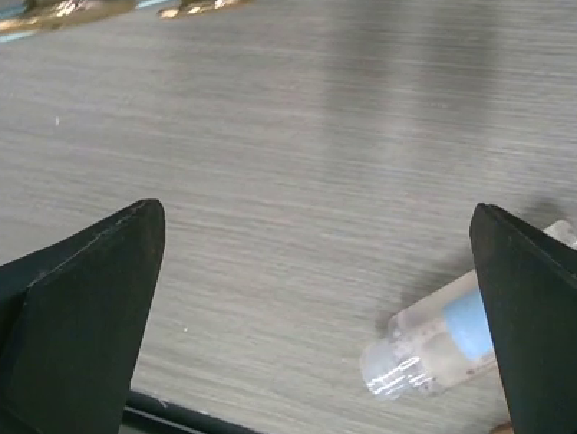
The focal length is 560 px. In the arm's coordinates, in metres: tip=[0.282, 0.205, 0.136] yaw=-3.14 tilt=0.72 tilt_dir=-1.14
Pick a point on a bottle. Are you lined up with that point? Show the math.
Bottle: at (435, 345)
Spot straight below the gripper: (408, 128)
Offset right in the image ~ 0.023 m
Offset up in the image ~ -0.086 m
Image right, in the arm's axes = (cos(yaw), sin(yaw)) = (cos(-3.14), sin(-3.14)) = (-1.000, -0.002)
Image up, in the arm's axes = (-sin(yaw), cos(yaw)) = (0.002, -1.000)
Move = offset right * image right + offset up * image up = 0.023 * (-1.000, -0.002) + (-0.086) * (0.002, -1.000) = (-0.023, 0.086) m
Goal = tip + move = (0.282, 0.205) + (-0.023, 0.086) = (0.259, 0.291) m
Distance to move = sqrt((-0.023)**2 + 0.086**2) = 0.089 m
Lined up (within 0.02 m)? 0.089 >= 0.02, so no
